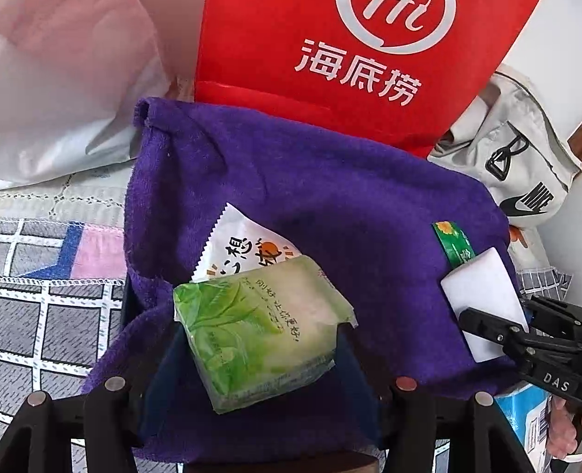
The purple towel at (x=310, y=193) appears at a camera distance of 8.3 in.
The camera's distance to the white snack packet at (x=238, y=248) comes out to 6.4 in.
Weighing the spot at (x=373, y=431) against the green tissue pack at (x=259, y=332) for camera distance, the nearer is the spot at (x=373, y=431).
Between the spot at (x=53, y=288) and the purple towel at (x=310, y=193), the distance is 7.3 in.
Between the spot at (x=375, y=105) and the spot at (x=225, y=321), the object deeper in the scene is the spot at (x=375, y=105).
The spot at (x=53, y=288) and the spot at (x=501, y=202) differ in depth, and the closer of them is the spot at (x=53, y=288).
The straight-line distance between the green tissue pack at (x=259, y=332) and the white snack packet at (x=238, y=248) is 2.5 in.
The direct distance between the spot at (x=284, y=246) and the spot at (x=501, y=202) works out to 12.0 in.
